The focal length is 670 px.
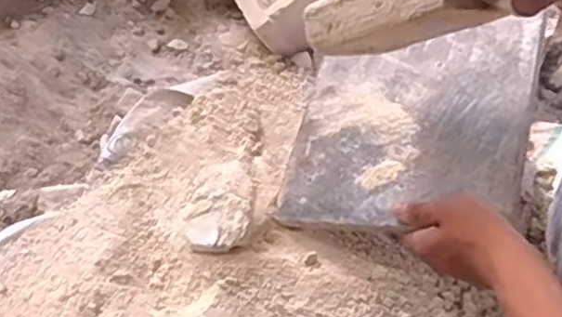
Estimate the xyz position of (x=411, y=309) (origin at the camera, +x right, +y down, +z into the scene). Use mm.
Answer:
(126, 145, 658)

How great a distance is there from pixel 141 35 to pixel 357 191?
1.388ft

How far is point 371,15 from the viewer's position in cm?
53.2

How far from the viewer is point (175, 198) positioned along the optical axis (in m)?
0.733

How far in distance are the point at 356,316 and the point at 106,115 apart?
1.315 feet

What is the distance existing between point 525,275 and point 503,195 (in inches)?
4.05

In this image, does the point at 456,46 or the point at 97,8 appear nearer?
the point at 456,46

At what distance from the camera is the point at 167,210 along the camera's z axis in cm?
73.1

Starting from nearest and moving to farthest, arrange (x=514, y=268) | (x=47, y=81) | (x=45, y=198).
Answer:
1. (x=514, y=268)
2. (x=45, y=198)
3. (x=47, y=81)

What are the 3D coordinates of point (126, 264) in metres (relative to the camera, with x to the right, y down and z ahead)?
(-0.160, 0.109, 0.689)

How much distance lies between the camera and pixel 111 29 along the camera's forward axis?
924 mm

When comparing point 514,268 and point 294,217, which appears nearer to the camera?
point 514,268

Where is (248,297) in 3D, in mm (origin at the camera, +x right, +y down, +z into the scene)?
(-32, 133, 643)

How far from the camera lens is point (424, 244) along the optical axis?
57.7 centimetres

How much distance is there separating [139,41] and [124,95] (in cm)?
11.9

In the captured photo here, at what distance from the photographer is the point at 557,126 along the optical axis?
0.804 m

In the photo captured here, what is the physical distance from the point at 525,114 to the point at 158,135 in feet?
1.342

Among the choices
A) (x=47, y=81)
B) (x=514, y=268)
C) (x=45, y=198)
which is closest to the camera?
(x=514, y=268)

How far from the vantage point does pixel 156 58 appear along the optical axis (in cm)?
88.3

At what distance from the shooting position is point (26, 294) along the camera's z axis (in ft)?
2.317

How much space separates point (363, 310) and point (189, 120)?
299 millimetres

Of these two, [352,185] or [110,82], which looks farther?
[110,82]

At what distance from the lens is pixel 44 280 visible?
0.704 meters
